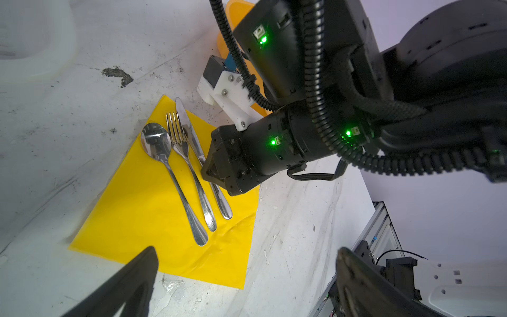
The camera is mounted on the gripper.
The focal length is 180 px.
1. Project the fingertip-to-flat yellow paper napkin at (143,209) vector onto the approach axis: how long is it?
~0.103 meters.
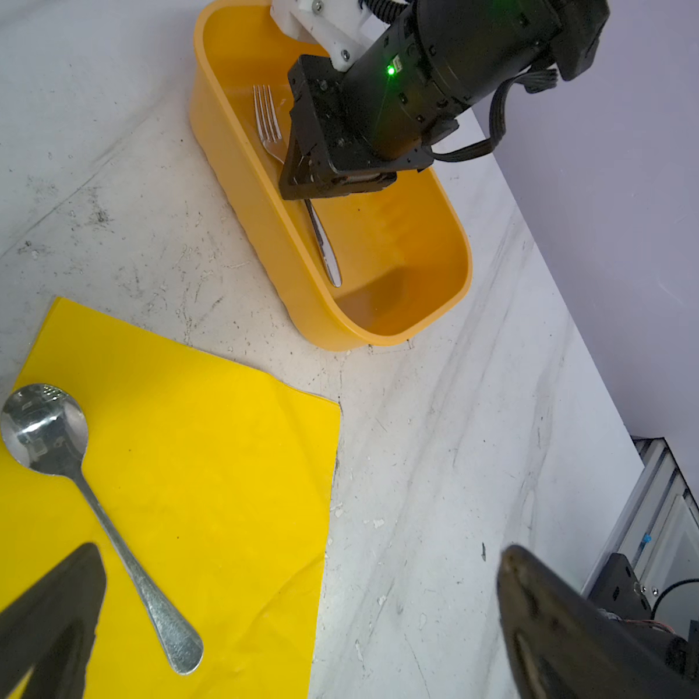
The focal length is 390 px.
2. Project the fingertip-to-spoon at (95,502) vector onto the approach axis: how long is it?
~0.091 meters.
